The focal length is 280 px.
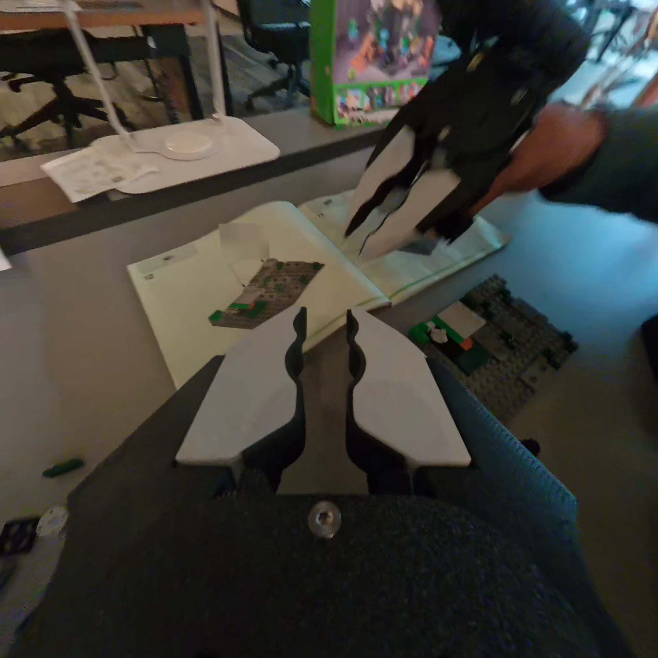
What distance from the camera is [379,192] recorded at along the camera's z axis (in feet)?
0.766

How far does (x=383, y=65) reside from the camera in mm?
446

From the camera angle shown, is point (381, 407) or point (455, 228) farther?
point (455, 228)

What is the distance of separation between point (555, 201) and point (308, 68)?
11.305 feet

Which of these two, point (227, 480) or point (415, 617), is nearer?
point (415, 617)

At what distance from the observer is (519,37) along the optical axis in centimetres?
13.3

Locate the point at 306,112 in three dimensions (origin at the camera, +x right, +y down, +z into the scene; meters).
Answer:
(-0.043, -0.405, 0.516)

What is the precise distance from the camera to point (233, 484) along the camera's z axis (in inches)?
2.49

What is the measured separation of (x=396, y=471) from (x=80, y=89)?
3.435 meters

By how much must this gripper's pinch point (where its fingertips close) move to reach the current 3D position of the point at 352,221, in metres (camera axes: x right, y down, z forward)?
(0.022, -0.086, 0.101)

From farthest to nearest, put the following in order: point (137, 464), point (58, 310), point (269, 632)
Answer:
point (58, 310) > point (137, 464) > point (269, 632)

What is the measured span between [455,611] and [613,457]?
25.0 centimetres

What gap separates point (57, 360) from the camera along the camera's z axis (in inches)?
8.24

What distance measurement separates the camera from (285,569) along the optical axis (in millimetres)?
43

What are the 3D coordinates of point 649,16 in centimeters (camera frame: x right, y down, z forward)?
(365.0, -356.1, 314.3)

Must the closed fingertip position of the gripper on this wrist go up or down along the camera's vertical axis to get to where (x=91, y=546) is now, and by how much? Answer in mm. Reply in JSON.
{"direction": "down", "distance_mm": 47}

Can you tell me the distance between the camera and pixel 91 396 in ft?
0.644

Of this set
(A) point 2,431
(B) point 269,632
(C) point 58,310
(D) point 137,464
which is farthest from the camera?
(C) point 58,310

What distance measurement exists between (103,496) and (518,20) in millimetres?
226

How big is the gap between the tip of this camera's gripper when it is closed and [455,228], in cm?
14.7

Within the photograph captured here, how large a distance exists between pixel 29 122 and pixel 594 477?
104.79 inches

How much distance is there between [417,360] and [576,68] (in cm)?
21.5

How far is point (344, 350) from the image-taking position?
233mm

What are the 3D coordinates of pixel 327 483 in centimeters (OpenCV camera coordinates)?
(-0.1, 9.9, 17.7)

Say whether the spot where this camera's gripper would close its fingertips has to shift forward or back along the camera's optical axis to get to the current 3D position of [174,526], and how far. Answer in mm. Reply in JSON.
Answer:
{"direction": "back", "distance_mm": 96}

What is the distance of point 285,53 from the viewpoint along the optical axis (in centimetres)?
191.4
